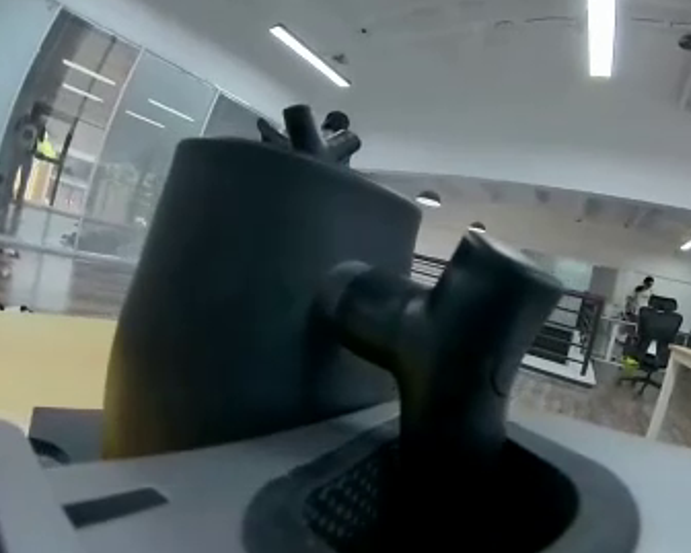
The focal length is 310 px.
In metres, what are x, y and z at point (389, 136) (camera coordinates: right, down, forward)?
(0.672, -2.389, 4.976)

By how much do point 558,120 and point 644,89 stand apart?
1208mm

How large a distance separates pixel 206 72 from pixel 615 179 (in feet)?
18.745

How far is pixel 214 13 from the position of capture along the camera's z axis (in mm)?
3618

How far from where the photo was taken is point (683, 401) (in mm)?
2166

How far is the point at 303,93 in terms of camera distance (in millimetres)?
5057

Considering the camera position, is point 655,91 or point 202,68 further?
point 202,68

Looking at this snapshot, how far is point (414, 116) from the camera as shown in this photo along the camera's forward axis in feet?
15.213

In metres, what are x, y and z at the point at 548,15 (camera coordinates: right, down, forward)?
(2.018, -2.896, 2.207)

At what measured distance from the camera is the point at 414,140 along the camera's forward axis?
4.635 metres

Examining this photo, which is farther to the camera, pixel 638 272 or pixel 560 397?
pixel 638 272

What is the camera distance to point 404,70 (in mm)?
4341

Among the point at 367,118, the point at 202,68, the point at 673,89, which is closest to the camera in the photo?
the point at 673,89

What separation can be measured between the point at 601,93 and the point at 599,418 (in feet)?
12.731

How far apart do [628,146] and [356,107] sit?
183.39 inches

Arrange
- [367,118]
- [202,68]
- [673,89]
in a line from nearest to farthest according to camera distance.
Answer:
[673,89]
[202,68]
[367,118]

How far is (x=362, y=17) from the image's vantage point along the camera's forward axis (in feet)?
11.714

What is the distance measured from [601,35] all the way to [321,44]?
4.106m

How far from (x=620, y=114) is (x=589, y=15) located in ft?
6.863

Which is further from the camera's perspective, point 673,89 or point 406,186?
point 406,186

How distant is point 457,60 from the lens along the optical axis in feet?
11.830

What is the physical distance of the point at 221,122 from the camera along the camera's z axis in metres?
4.423

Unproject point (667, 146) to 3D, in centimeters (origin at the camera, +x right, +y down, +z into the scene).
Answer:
(371.3, -153.6, 219.1)
